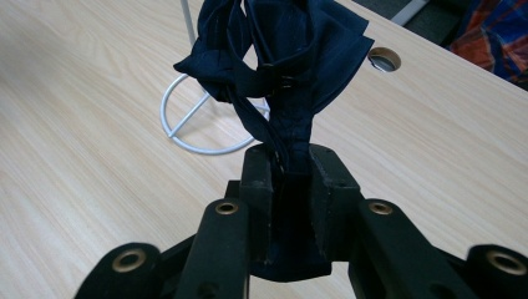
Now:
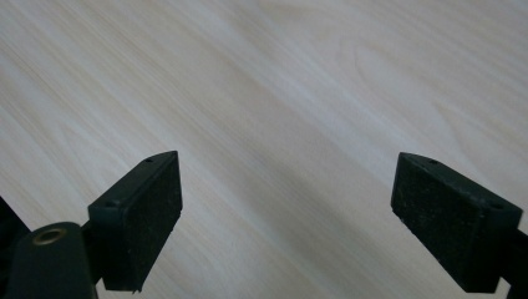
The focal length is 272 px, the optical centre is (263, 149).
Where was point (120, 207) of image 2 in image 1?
on the gripper
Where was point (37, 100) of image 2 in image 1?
[53, 241]
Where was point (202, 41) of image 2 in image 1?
[189, 197]
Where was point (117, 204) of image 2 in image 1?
on the gripper
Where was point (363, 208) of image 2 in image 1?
out of view
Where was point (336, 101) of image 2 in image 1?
hidden
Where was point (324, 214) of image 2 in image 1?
out of view
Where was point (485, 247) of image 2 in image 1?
on the gripper
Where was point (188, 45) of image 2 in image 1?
[179, 199]
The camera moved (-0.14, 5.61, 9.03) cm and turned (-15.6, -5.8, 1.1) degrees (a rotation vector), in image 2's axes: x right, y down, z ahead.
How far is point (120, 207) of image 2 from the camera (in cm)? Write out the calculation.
Same point in image 1: it moves with the camera, so can't triangulate
Estimated depth ≈ 6.4 cm
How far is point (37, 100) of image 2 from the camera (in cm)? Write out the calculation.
Same point in image 1: (53, 241)
Lens distortion: small
Without the rotation = (53, 241) rotated by (15.6, 5.8, -1.1) degrees = (104, 164)
Shift in x = 104 − 37 = 67 px
Pixels from centre = 104 − 263 = -159 px
Depth = (focal length × move right − pixels from centre × move ahead) ÷ shift = (272 × (-0.14) − (-159) × 9.03) ÷ 67 = (-38.08 − (-1435.77)) ÷ 67 = 1397.69 ÷ 67 = 20.9 cm
